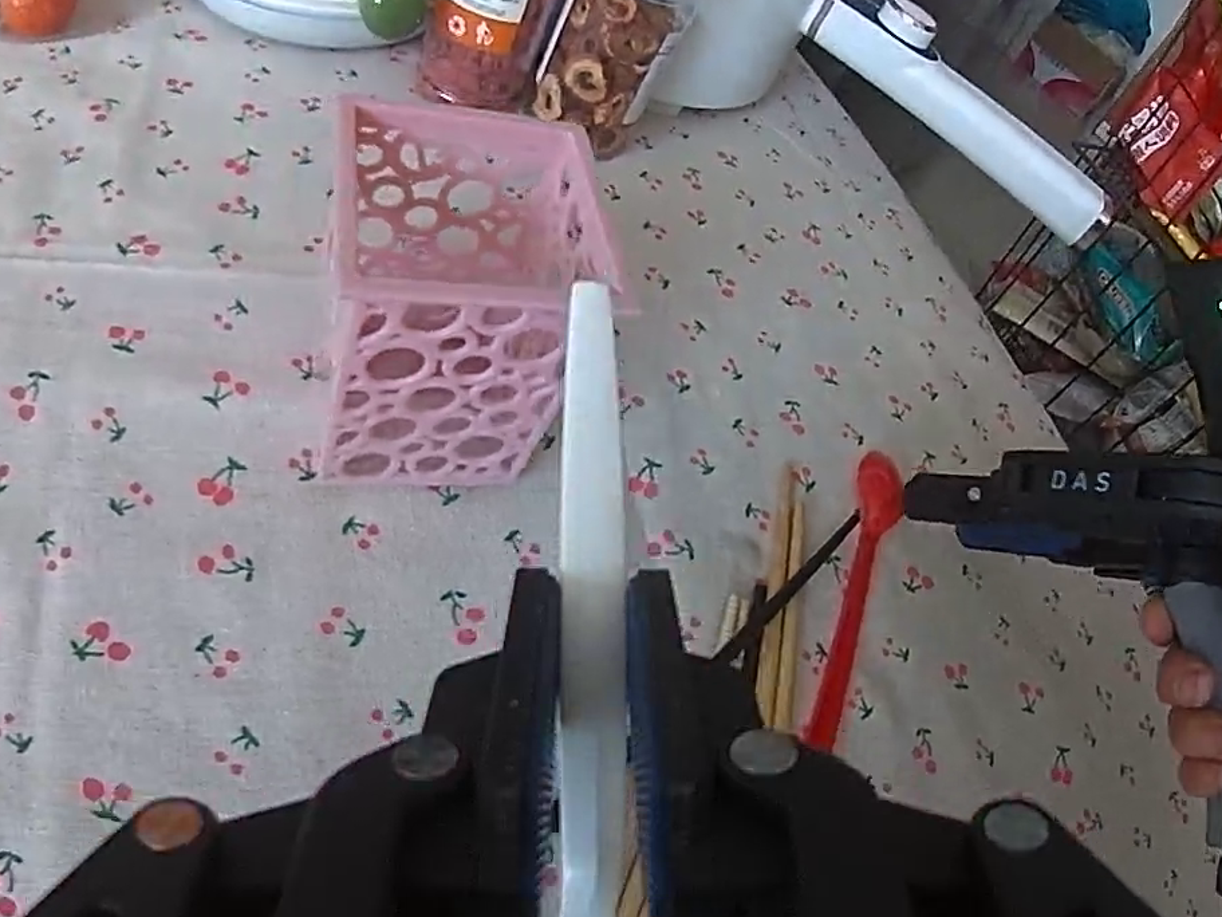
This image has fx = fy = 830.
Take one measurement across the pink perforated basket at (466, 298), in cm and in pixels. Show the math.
Actual size ≈ 11.6 cm
Edge pixels: (459, 484), (485, 114)
Size in pixels = √((485 - 459)² + (484 - 114)²) = 371 px
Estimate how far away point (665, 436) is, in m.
0.318
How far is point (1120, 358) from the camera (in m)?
0.503
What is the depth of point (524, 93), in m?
0.395
